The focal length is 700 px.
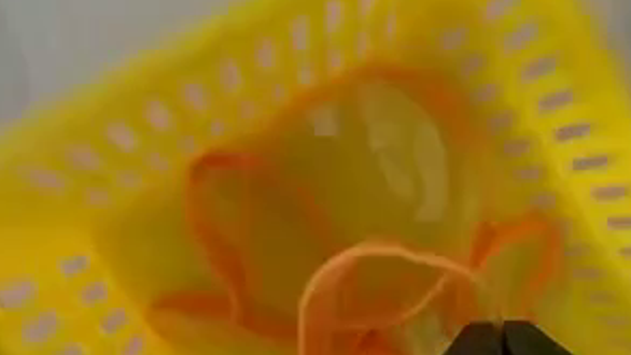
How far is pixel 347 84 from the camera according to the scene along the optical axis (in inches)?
6.45

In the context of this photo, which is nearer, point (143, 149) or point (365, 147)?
point (143, 149)

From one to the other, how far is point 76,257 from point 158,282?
19 mm

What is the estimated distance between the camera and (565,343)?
0.166 m

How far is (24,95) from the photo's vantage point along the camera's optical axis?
0.543ft

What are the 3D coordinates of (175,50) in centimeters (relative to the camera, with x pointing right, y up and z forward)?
(-2.0, 1.9, 11.1)

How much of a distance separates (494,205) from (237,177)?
0.199ft

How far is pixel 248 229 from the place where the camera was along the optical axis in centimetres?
16.5

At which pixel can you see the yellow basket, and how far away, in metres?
(26, 252), 0.135 metres

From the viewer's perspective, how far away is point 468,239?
0.167 meters

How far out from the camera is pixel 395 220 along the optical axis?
0.167 meters

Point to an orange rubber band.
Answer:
[360, 285]

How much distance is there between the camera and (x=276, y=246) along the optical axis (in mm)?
166

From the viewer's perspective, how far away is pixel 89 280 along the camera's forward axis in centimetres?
15.2

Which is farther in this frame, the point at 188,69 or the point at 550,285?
the point at 550,285

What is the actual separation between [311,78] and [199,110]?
30 millimetres

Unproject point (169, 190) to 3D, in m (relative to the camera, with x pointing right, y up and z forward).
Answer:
(-0.031, -0.003, 0.161)

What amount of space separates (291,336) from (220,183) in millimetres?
39

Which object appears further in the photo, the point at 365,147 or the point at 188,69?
the point at 365,147
